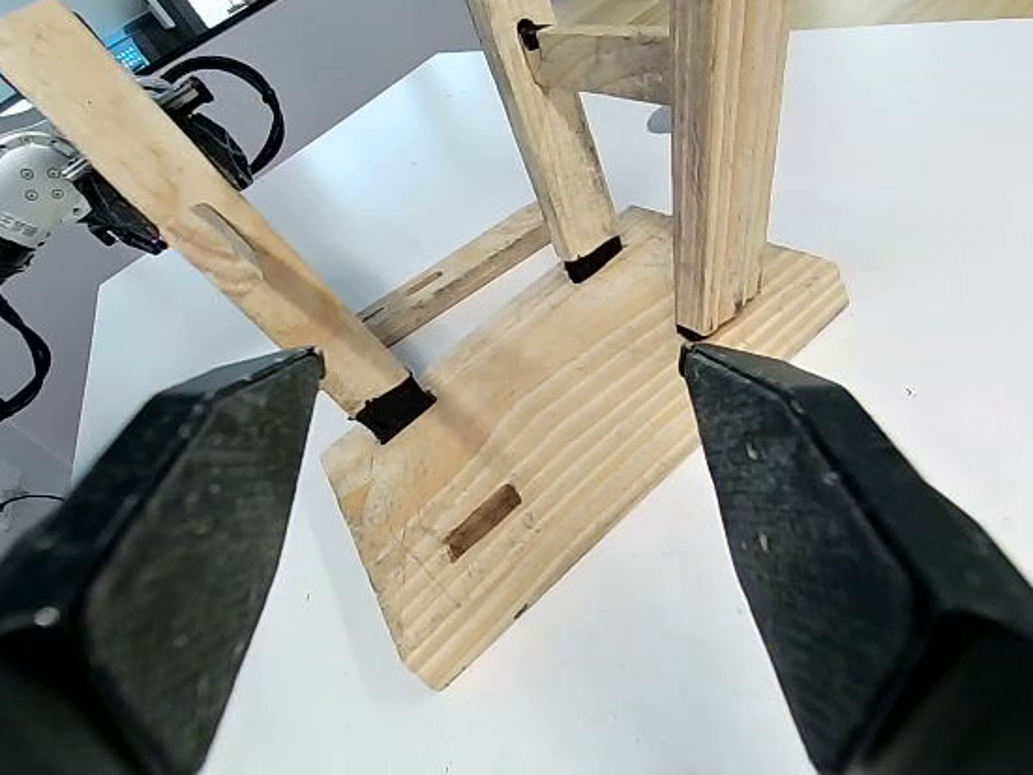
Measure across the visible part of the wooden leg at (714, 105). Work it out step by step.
Actual size ≈ 3.2 cm
Opposite edges: (675, 105), (778, 105)
Size in pixels = 778 − 675 = 103 px
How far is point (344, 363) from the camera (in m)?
0.270
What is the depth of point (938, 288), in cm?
24.4
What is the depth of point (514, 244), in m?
0.401
